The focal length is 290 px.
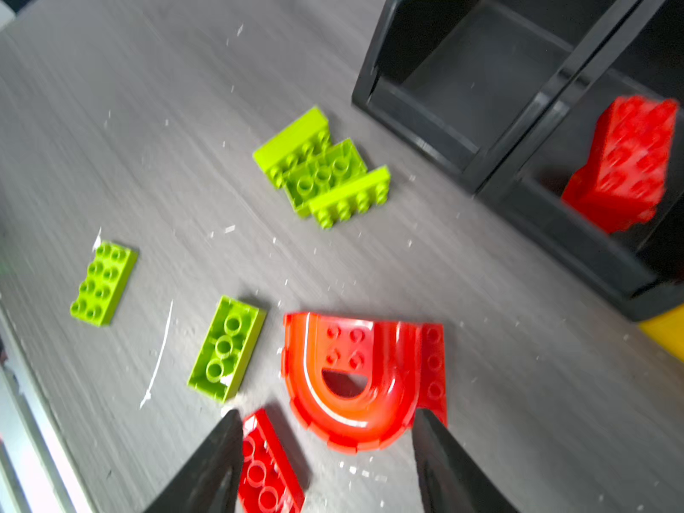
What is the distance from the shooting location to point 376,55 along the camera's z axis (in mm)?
209

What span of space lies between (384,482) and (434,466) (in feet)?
0.502

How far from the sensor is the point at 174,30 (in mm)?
321

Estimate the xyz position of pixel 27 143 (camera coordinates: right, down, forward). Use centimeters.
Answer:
(-34.2, -11.5, 30.4)

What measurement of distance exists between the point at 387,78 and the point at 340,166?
0.226 feet

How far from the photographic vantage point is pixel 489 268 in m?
0.222

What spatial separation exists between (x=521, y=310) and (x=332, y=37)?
293 millimetres

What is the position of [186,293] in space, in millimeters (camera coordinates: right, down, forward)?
(-135, 30, 246)

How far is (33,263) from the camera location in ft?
0.879

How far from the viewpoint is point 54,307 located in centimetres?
25.5

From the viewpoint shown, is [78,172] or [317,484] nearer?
[317,484]

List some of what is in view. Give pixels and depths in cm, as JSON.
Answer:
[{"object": "green brick", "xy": [225, 348], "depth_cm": 21.5}, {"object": "red brick", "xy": [268, 466], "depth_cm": 19.1}]

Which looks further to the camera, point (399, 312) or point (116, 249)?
point (116, 249)

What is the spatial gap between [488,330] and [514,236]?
0.072m

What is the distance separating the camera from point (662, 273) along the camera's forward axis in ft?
0.555

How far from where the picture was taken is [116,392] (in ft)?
0.762

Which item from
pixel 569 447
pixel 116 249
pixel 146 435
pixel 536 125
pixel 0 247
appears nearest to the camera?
pixel 536 125

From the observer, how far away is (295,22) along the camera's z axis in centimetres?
30.4
